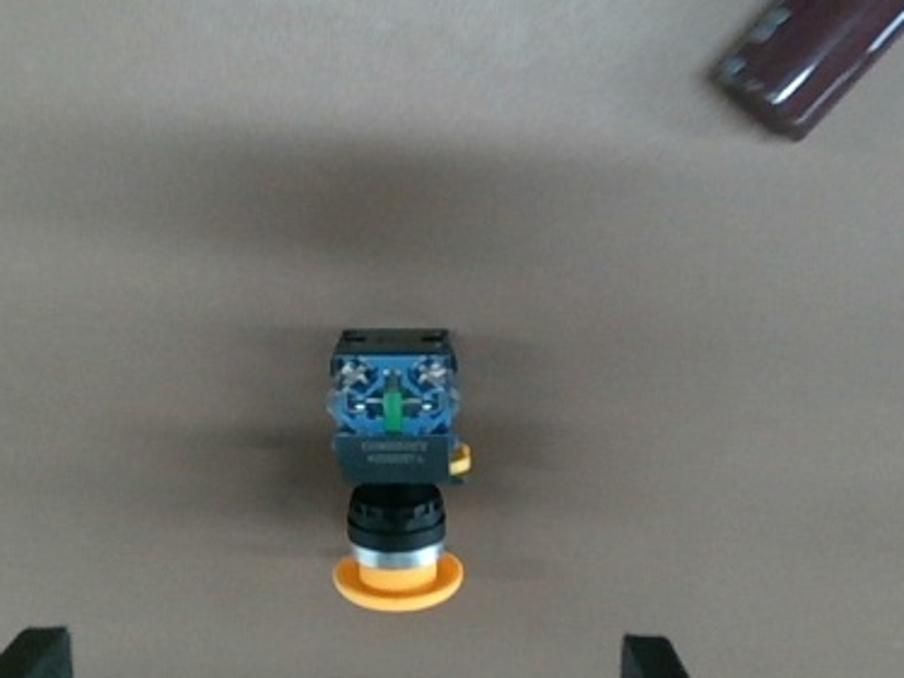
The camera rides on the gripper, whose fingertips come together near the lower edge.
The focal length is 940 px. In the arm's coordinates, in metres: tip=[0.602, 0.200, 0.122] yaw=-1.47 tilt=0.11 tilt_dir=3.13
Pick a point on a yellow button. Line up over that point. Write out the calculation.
Yellow button: at (394, 486)
Going straight down, the gripper lands at: (378, 449)
Error right in the picture ~ 0.005 m
Error up in the picture ~ -0.015 m
Picture right, in the arm's axes = (cos(yaw), sin(yaw)) = (cos(-1.47), sin(-1.47)) = (0.101, -0.995)
Picture up, in the arm's axes = (-sin(yaw), cos(yaw)) = (0.995, 0.101)
Move = error right * picture right + error up * picture up = 0.005 * (0.101, -0.995) + (-0.015) * (0.995, 0.101) = (-0.014, -0.006) m
Goal = tip + move = (0.602, 0.200) + (-0.014, -0.006) = (0.588, 0.194) m
Distance to move = sqrt((-0.014)**2 + (-0.006)**2) = 0.015 m
Already lined up (within 0.02 m)? 0.015 < 0.02, so yes
